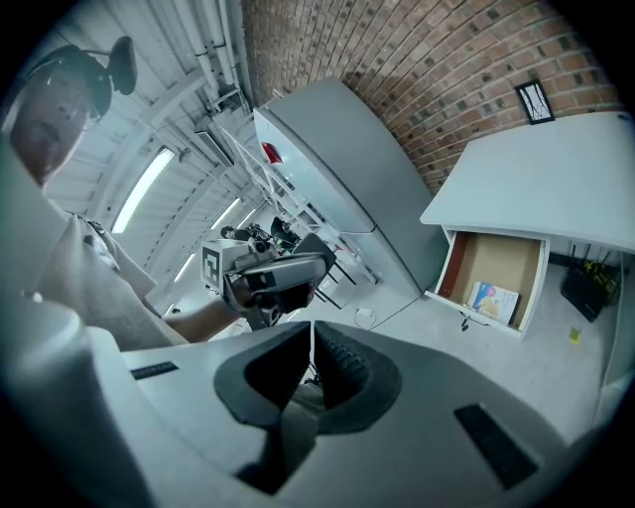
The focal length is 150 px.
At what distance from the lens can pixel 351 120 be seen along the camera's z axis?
2.143 feet

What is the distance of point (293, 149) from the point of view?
2.109ft

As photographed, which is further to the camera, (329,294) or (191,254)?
(191,254)

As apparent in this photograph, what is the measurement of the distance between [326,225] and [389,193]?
59.8cm

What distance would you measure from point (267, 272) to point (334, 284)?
1901 millimetres

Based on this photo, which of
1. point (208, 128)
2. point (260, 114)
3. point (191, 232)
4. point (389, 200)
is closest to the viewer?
point (260, 114)

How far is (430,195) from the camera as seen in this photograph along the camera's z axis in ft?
2.73

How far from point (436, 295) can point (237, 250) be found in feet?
1.72

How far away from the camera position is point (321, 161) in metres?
0.66

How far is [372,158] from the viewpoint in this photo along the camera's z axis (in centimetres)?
70.6

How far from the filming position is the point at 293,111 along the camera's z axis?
583mm

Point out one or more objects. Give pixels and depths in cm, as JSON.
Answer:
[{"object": "tall grey cabinet", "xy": [346, 170], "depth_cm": 68.5}]

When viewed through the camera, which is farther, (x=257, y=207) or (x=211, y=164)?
(x=257, y=207)

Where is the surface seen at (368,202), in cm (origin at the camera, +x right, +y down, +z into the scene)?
(27.7, -24.0, 73.3)

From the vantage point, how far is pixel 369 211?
74.2cm

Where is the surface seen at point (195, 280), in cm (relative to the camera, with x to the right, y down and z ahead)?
(-343.9, 89.6, 363.4)

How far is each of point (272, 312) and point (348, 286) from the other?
64.37 inches

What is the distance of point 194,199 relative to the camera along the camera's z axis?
264.2 centimetres
